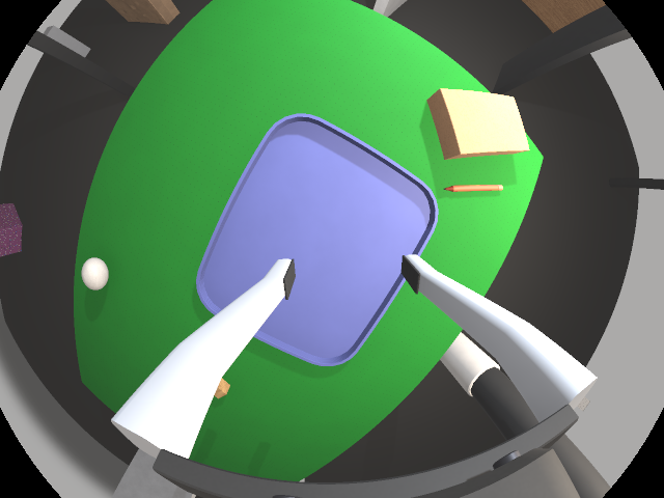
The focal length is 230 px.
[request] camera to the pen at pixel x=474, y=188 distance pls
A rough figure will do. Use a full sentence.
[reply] The pen at pixel x=474, y=188 has a depth from the camera of 29 cm.
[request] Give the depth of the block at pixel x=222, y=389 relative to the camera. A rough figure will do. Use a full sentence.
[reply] The depth of the block at pixel x=222, y=389 is 30 cm.
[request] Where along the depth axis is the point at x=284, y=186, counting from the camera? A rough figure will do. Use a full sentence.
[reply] The range from the camera to the point at x=284, y=186 is 28 cm.
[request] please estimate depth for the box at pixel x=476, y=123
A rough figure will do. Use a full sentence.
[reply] The camera is separated from the box at pixel x=476, y=123 by 24 cm.
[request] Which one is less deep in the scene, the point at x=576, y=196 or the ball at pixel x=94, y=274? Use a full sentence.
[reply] Of the ball at pixel x=94, y=274 and the point at x=576, y=196, the one nearer the lens is the ball at pixel x=94, y=274.
